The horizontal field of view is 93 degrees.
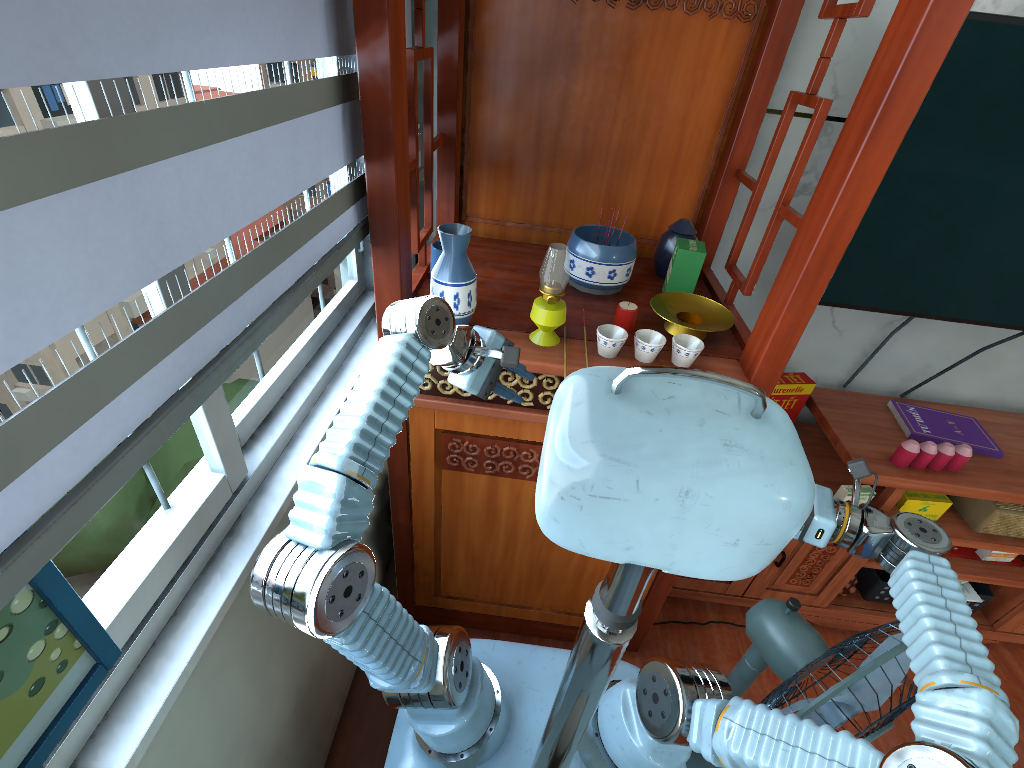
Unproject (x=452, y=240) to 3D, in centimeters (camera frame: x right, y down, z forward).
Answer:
(-10.0, -24.0, 81.7)

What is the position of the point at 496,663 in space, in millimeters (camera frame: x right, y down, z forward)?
(-30, 540, 941)

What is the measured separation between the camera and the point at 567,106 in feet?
3.794

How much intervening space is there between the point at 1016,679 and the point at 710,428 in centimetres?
208.9

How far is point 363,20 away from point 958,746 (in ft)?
3.422

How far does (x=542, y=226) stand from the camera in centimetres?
132.2

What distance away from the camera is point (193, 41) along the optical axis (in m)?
0.418

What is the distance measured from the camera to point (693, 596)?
158.1 centimetres

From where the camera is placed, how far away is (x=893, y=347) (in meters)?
1.471

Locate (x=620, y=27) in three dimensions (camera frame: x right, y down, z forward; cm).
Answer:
(23.6, -77.6, 106.1)

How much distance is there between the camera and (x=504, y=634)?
4.900ft

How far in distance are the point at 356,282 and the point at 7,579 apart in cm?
100.3

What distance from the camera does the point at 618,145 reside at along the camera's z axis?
3.921 ft

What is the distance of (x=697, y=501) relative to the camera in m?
0.316

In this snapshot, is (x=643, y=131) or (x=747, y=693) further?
(x=747, y=693)

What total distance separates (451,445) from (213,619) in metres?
0.528

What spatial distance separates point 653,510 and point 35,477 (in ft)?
1.314

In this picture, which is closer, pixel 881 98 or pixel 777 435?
pixel 777 435

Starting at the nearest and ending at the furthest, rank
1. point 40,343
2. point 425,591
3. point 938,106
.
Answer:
point 40,343 < point 938,106 < point 425,591

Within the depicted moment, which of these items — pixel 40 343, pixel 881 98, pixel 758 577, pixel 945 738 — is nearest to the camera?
pixel 40 343

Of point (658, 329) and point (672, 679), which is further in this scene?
point (658, 329)

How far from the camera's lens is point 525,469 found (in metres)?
1.078

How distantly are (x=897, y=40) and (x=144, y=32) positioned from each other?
82.1 centimetres
